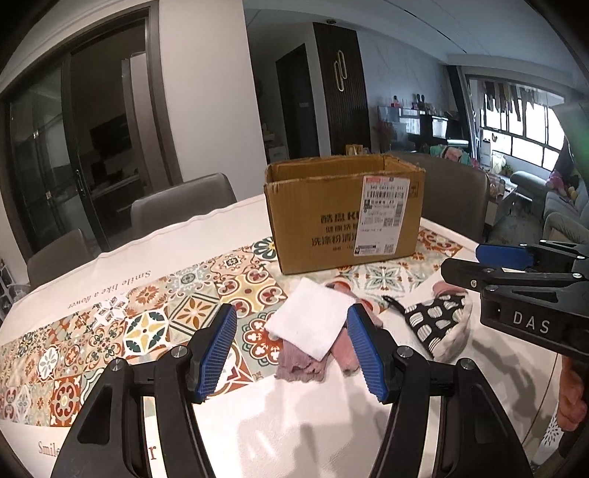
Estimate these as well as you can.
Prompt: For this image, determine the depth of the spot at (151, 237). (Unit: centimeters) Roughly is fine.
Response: 59 centimeters

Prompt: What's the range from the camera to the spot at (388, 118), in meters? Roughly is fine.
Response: 2.65 meters

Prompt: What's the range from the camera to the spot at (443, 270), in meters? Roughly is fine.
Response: 0.14 meters

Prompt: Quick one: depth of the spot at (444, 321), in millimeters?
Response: 195 millimeters

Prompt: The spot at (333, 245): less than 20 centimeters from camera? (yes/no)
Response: No

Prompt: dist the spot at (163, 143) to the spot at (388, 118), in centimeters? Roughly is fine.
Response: 280 centimeters

